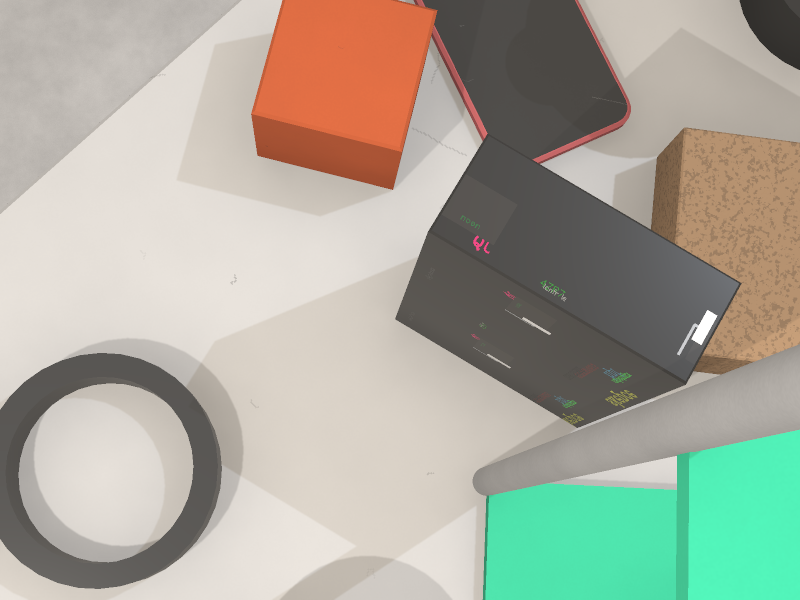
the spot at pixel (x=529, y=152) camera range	59.0 cm
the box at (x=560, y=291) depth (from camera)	41.1 cm
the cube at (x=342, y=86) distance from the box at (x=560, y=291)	16.6 cm
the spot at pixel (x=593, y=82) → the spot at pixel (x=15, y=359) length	28.5 cm
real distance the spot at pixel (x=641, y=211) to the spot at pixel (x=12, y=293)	28.2 cm
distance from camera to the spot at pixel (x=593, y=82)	59.8 cm
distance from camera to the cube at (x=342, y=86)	53.3 cm
